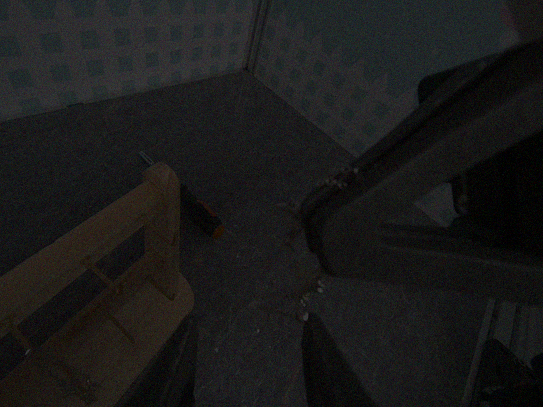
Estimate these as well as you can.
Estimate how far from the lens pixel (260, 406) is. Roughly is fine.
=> About 28 cm
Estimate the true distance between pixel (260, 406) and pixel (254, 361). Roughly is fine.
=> About 4 cm
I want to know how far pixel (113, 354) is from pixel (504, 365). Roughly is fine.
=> About 48 cm
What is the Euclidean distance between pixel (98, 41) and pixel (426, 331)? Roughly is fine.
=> About 71 cm
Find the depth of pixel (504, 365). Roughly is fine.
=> About 39 cm
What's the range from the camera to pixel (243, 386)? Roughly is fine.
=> About 29 cm
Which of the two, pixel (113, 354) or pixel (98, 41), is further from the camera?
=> Pixel (98, 41)
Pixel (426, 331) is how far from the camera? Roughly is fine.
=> About 40 cm
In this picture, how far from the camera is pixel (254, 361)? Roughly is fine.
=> About 30 cm
